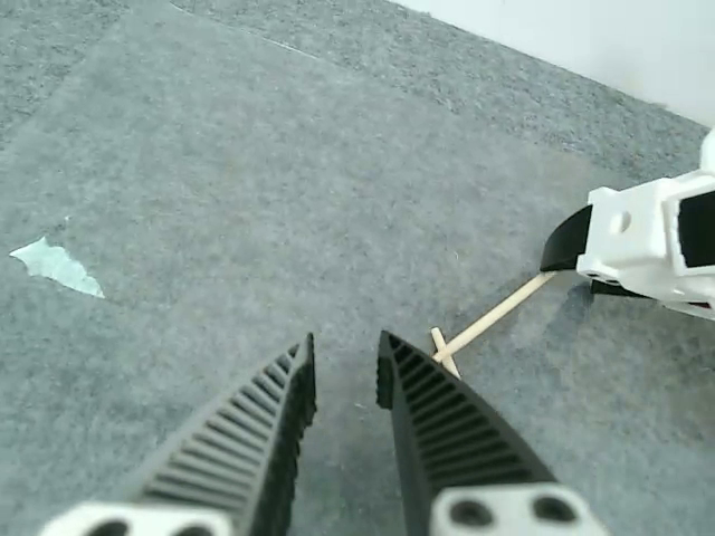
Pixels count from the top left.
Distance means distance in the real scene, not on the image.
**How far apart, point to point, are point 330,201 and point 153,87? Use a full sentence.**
Point 153,87 lies at a distance from point 330,201 of about 3.8 in.

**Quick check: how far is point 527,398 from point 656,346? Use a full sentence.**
The straight-line distance between point 527,398 and point 656,346 is 3.3 in.

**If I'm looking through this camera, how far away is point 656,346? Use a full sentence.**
From where the picture was taken, point 656,346 is about 10.2 in away.

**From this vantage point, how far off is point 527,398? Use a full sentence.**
From the viewpoint of this photo, point 527,398 is 9.0 in away.

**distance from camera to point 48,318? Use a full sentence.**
Point 48,318 appears at a camera distance of 7.3 in.

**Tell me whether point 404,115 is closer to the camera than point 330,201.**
No.

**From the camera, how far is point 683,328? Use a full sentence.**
The estimated depth of point 683,328 from the camera is 10.6 in.

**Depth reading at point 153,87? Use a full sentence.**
The depth at point 153,87 is 9.3 in.

